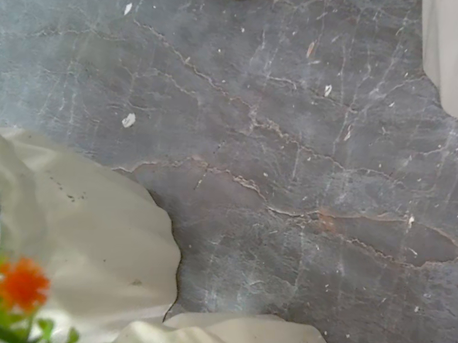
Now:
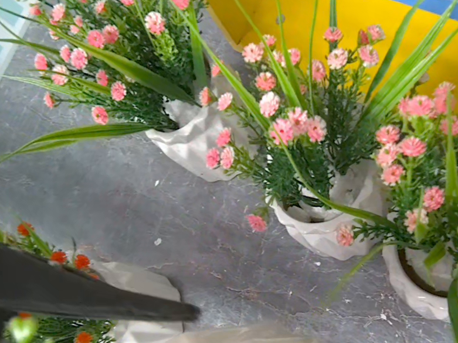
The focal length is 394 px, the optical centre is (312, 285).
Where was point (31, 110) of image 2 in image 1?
out of view
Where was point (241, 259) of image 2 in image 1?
[299, 148]
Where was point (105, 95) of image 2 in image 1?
out of view
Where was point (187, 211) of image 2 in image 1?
[187, 56]
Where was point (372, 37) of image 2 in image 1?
out of view
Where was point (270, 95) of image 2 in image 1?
out of view
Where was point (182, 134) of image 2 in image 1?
out of view
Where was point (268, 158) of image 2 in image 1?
out of view
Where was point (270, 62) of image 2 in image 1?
out of view
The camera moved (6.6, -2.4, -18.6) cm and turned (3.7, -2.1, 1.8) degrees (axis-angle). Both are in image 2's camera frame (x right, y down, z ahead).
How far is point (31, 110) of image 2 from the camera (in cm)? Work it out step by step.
Match in image 1: out of view, so can't triangulate
Depth by eye ≈ 48.6 cm
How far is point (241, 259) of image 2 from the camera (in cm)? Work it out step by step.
Match in image 1: (299, 148)
Lens distortion: small, but non-square pixels can throw off triangulation
Depth by eye ≈ 37.0 cm
